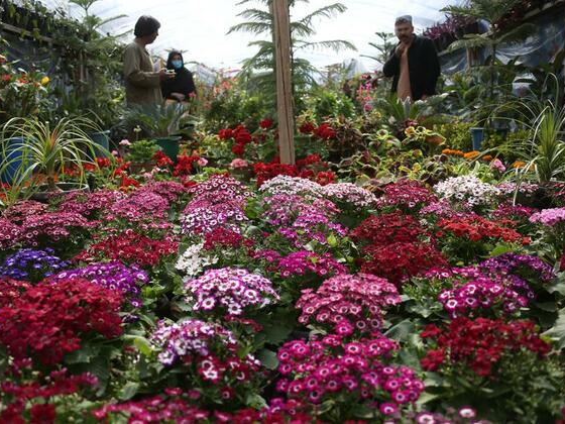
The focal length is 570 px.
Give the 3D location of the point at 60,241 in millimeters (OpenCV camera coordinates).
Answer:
(-1323, 177, 3373)

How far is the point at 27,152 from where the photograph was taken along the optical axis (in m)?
4.48

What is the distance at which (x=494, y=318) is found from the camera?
2.13 m

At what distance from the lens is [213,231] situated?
2.93 meters

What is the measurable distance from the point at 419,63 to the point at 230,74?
9.97 metres

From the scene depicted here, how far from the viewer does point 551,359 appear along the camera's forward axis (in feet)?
5.88

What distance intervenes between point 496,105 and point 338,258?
4577 millimetres

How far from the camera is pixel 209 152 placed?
7.15 meters

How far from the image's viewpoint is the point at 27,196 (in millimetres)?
4238

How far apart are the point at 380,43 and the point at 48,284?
14.2 metres

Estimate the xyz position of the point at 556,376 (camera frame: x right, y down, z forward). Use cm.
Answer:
(82, 49, 173)

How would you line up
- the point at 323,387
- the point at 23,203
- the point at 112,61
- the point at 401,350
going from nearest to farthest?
the point at 323,387 < the point at 401,350 < the point at 23,203 < the point at 112,61

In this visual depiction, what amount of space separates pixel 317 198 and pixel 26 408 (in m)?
2.43

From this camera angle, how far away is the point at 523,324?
5.72 feet

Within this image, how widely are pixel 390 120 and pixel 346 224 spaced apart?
334 centimetres

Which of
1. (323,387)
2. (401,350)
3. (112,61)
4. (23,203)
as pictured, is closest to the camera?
(323,387)

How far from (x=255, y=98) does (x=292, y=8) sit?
7.27ft

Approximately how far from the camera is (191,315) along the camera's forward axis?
8.32 feet

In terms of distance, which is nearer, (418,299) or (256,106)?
(418,299)

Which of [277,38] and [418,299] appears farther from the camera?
[277,38]

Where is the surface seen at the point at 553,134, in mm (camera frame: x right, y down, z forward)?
(1869, -533, 3986)

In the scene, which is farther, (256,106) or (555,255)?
(256,106)

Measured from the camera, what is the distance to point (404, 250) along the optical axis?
8.65ft
